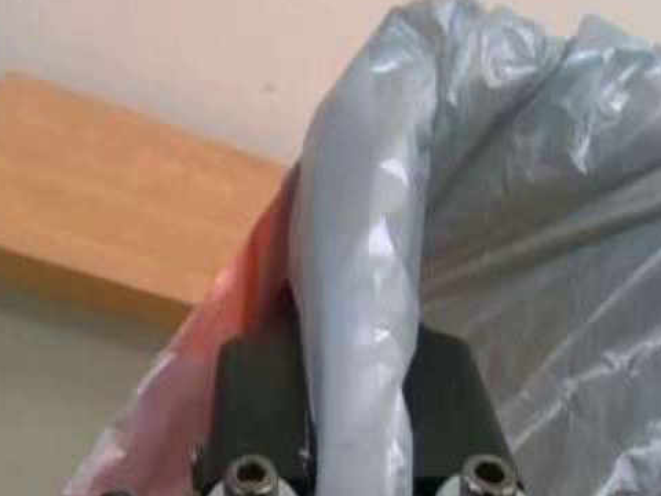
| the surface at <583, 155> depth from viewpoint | 13.8 centimeters |
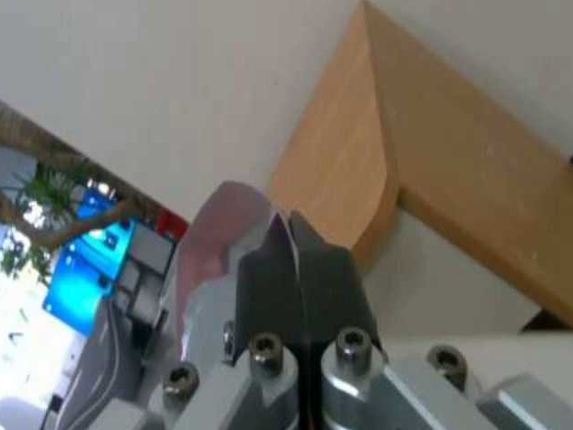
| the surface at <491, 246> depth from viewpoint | 36.0 centimeters |
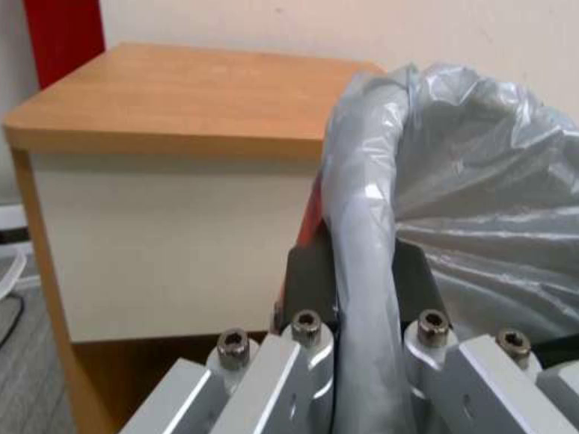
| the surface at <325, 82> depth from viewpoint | 46.5 centimeters |
